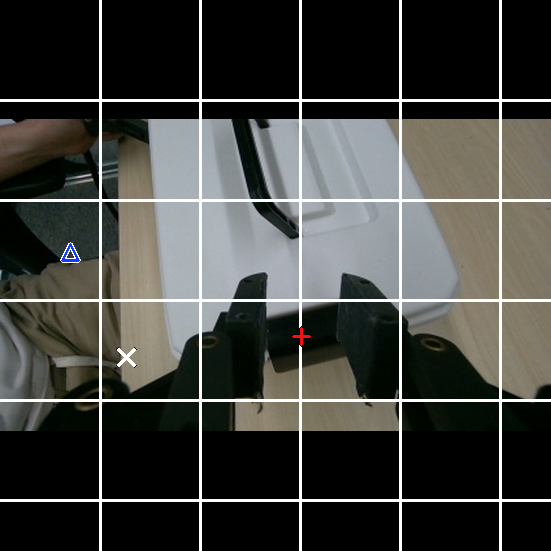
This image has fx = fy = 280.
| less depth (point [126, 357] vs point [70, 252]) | point [126, 357] |
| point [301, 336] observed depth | 15.4 cm |
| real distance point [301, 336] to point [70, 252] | 127.2 cm |
